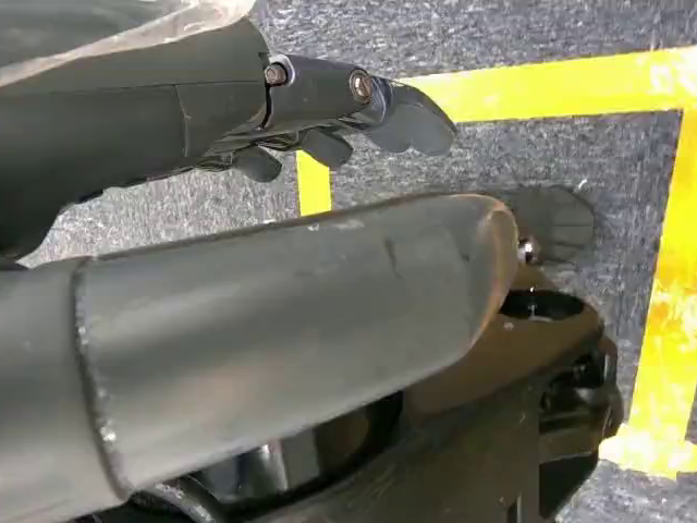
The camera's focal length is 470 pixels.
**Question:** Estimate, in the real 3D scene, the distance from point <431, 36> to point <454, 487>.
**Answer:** ~56.0 cm

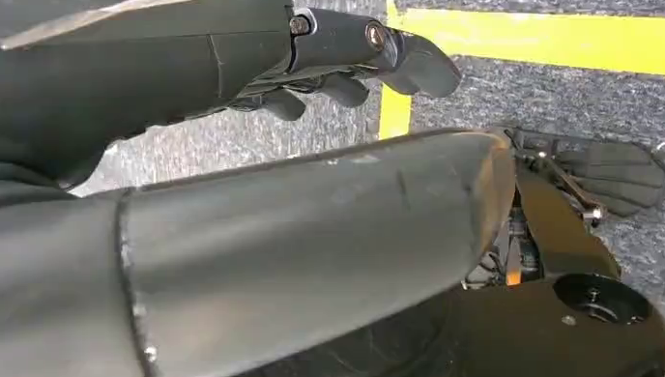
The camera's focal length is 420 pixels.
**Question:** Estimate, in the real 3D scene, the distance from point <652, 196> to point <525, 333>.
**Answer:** ~41.3 cm

